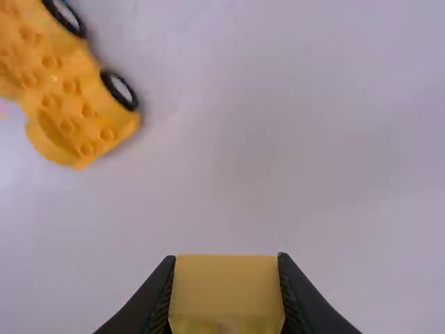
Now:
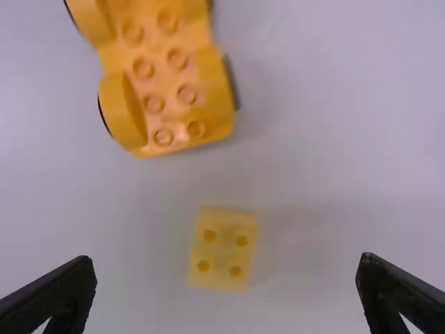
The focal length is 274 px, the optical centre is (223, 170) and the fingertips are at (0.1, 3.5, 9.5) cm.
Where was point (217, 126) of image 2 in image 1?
[121, 127]
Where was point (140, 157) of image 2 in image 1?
[81, 168]
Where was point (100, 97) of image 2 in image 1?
[28, 137]
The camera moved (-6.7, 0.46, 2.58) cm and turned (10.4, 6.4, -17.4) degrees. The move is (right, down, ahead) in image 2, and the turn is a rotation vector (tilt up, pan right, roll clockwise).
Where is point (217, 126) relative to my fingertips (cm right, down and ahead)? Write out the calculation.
Match in image 1: (121, 127)
Lens distortion: small
Corrected for the turn = (121, 127) rotated by (-10.4, -6.4, 17.4) degrees = (98, 142)
Shift in x = 98 - 217 = -119 px
Pixels from centre = 98 - 223 = -125 px
Depth = (focal length * move right - pixels from centre * move ahead) / shift = (274 * (-6.7) - (-125) * 2.58) / (-119) = (-1835.8 - (-322.5)) / (-119) = -1513.3 / (-119) = 12.7 cm
Right of the camera = (x - centre x) * depth / focal length = (217 - 223) * 12.7 / 274 = -0.3 cm
Down from the camera = (y - centre y) * depth / focal length = (126 - 170) * 12.7 / 274 = -2.0 cm
From the fingertips = (right, down, depth) - fingertips = (-0.3, -2.0, 12.7) - (0.1, 3.5, 9.5) = (-0.4, -5.5, 3.2) cm
Is that point where the fingertips would close? no
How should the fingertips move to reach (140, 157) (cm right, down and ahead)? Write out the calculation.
Match in image 1: (81, 168)
Lens distortion: small
Corrected for the turn = (81, 168) rotated by (-10.4, -6.4, 17.4) degrees = (40, 168)
Shift in x = 40 - 140 = -100 px
Pixels from centre = 40 - 223 = -183 px
Depth = (focal length * move right - pixels from centre * move ahead) / shift = (274 * (-6.7) - (-183) * 2.58) / (-100) = (-1835.8 - (-472.14)) / (-100) = -1363.66 / (-100) = 13.6 cm
Right of the camera = (x - centre x) * depth / focal length = (140 - 223) * 13.6 / 274 = -4.1 cm
Down from the camera = (y - centre y) * depth / focal length = (157 - 170) * 13.6 / 274 = -0.6 cm
From the fingertips = (right, down, depth) - fingertips = (-4.1, -0.6, 13.6) - (0.1, 3.5, 9.5) = (-4.2, -4.1, 4.1) cm
Is that point where the fingertips would close? no
